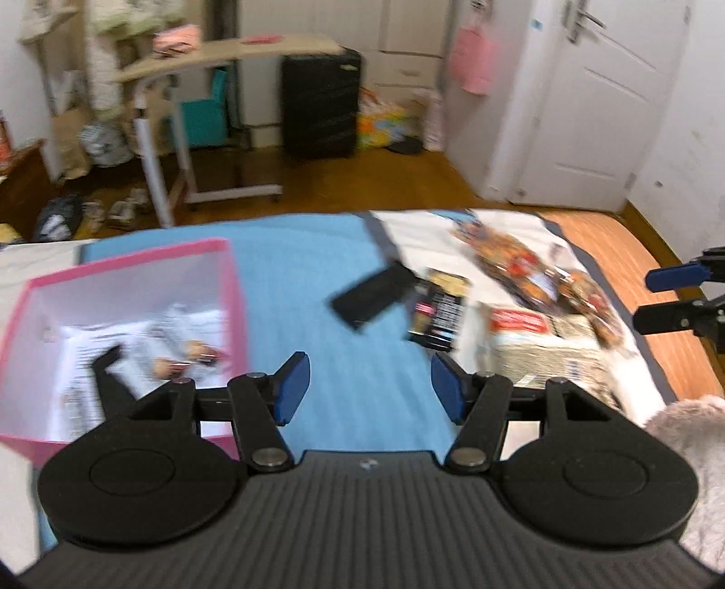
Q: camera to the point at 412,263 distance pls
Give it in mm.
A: About 470 mm.
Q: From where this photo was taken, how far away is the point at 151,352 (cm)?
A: About 31.0 cm.
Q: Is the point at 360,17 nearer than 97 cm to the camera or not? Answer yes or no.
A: No.
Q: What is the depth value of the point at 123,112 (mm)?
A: About 978 mm.
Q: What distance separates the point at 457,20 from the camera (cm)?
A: About 127.9 cm.
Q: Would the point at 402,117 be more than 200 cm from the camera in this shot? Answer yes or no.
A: No.
